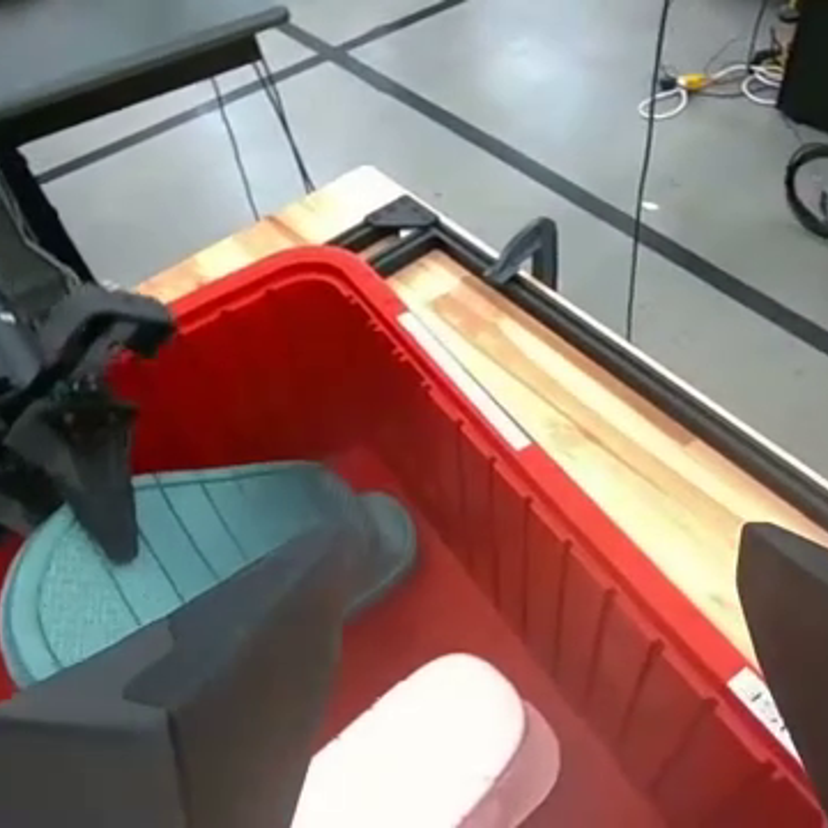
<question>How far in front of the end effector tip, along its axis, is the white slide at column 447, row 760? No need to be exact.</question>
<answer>0.20 meters.</answer>
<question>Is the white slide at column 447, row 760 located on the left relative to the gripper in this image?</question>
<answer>Yes.</answer>
